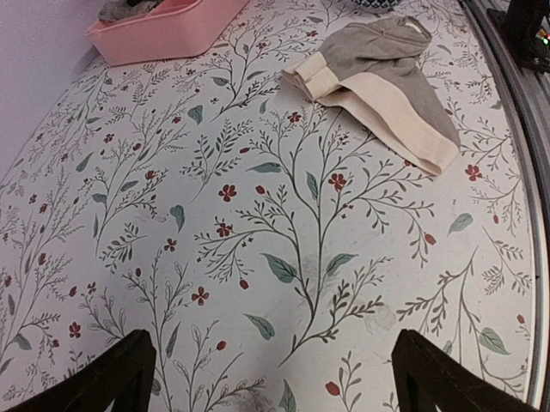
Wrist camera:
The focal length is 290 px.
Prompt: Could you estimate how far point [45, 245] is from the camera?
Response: 266 mm

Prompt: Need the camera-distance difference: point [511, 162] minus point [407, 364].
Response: 142 mm

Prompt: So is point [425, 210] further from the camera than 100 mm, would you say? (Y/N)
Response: Y

